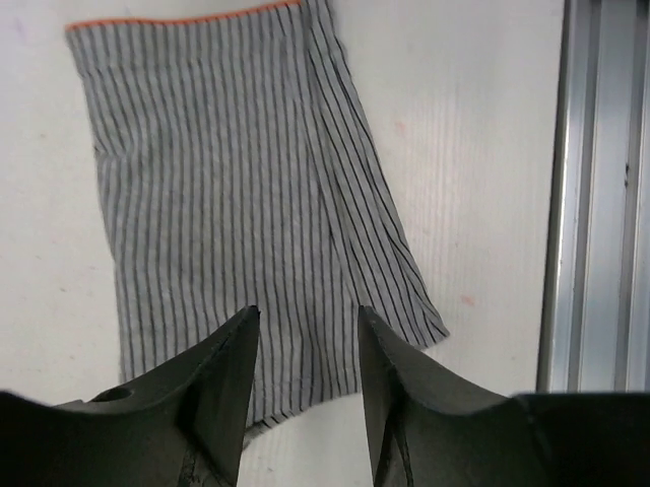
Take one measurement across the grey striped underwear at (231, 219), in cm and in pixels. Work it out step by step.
Physical size ≈ 17.7 cm
Opposite edges: (108, 240), (389, 194)
Size in the image = √((389 − 108)² + (240 − 194)²) = 285 px
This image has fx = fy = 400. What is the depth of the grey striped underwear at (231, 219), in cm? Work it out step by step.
Depth = focal length × physical size / size in the image = 400 × 17.7 / 285 = 24.8 cm
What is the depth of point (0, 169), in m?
0.252
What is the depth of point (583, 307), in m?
0.248
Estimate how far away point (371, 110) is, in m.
0.253
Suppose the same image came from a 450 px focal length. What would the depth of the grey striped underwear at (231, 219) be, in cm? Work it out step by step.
Depth = focal length × physical size / size in the image = 450 × 17.7 / 285 = 27.9 cm
